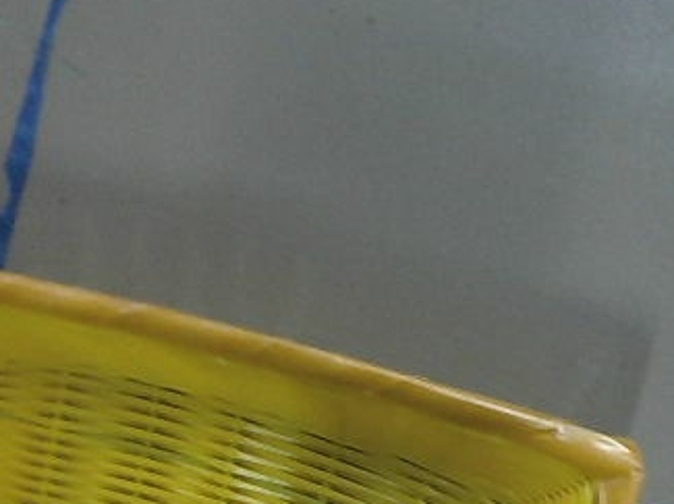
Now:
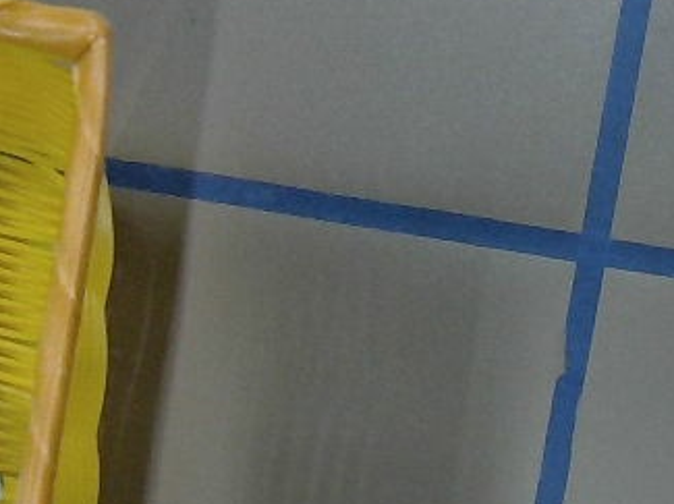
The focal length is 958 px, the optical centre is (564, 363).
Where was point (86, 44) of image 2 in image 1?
[623, 472]
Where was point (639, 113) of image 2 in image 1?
out of view
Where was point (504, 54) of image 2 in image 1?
out of view
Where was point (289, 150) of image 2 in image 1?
out of view
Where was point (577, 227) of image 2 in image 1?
out of view
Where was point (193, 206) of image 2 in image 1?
out of view
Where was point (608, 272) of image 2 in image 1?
out of view
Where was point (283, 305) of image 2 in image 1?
out of view
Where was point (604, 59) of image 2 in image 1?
out of view
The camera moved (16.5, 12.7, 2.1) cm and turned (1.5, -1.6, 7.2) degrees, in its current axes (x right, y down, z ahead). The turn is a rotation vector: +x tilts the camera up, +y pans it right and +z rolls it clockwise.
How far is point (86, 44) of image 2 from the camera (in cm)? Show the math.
Match in image 1: (623, 472)
Lens distortion: small
Corrected for the turn = (623, 472) rotated by (-1.5, 1.6, -7.2) degrees = (665, 488)
Disparity in x = 665 - 86 = 579 px
Pixels from centre = 665 - 564 = 101 px
Depth = (focal length * move right - pixels from centre * move ahead) / disparity = (958 * 16.5 - 101 * 2.1) / 579 = (15807 - 212.1) / 579 = 15594.9 / 579 = 26.9 cm
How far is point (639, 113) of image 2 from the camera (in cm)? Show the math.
Match in image 1: out of view, so can't triangulate
Depth by eye: about 33.3 cm
